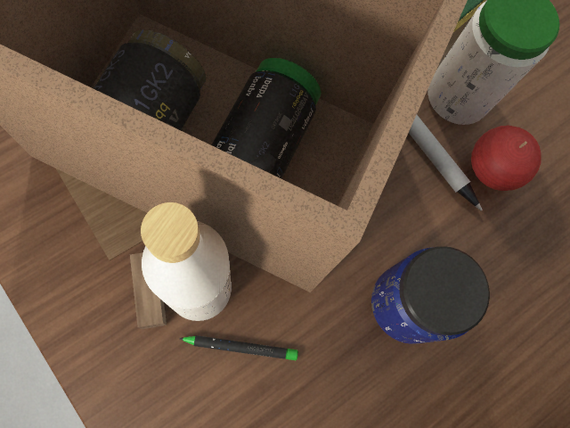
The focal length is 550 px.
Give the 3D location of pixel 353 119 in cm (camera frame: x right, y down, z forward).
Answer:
(7.0, -9.8, 56.7)

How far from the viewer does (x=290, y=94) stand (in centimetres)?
49.2

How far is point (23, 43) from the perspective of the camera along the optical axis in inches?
16.54

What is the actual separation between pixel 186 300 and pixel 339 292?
19.7 centimetres

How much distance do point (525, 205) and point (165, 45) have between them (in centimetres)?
38.8

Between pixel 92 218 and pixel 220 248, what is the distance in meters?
0.204

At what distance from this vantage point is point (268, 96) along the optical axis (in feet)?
1.599

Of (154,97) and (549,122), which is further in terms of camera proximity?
(549,122)

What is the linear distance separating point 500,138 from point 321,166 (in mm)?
173

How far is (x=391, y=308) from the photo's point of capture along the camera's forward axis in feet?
1.495

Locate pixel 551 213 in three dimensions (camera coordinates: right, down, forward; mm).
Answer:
(274, 0, 563)

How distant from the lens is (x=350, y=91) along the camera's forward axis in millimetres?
531

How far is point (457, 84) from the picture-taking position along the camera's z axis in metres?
0.521

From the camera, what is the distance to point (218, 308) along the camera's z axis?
0.477 metres

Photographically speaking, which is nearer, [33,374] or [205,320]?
[205,320]

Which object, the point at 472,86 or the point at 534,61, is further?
the point at 472,86

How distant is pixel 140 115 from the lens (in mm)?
317

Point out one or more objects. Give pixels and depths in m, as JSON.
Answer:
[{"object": "pen", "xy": [241, 347], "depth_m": 0.493}, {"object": "bottle", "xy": [185, 262], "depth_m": 0.313}, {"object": "jar", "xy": [271, 114], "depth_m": 0.483}]
